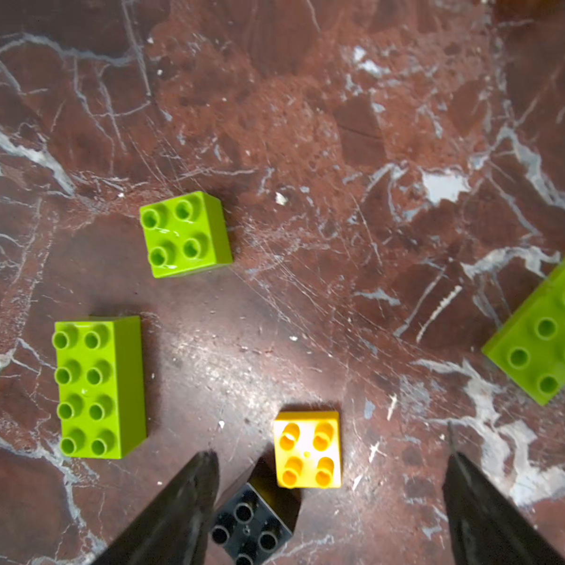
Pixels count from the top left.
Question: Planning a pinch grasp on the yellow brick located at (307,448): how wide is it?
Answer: I'd estimate 3.3 cm.

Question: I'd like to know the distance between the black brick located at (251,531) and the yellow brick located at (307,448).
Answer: Close to 4.3 cm.

